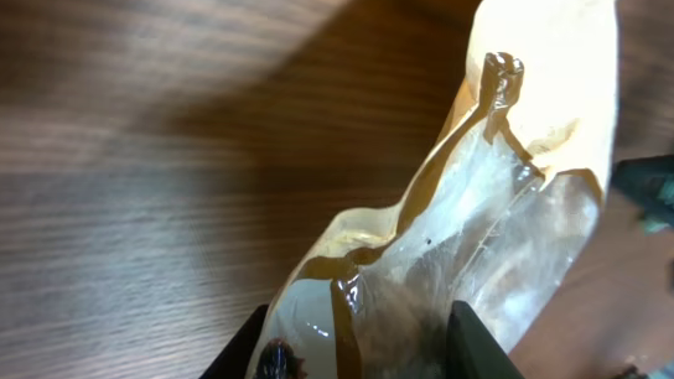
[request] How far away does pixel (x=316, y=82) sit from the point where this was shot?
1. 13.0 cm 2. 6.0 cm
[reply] 1. 13.0 cm
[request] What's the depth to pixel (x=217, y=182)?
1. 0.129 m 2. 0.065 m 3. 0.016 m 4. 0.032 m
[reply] 1. 0.129 m
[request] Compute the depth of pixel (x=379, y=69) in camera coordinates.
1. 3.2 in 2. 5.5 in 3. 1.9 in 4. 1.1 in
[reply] 2. 5.5 in
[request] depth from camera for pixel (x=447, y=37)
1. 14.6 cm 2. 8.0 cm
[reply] 1. 14.6 cm
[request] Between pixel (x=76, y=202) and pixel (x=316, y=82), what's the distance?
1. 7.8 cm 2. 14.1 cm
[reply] 1. 7.8 cm
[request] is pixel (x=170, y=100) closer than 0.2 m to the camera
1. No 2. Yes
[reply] 2. Yes
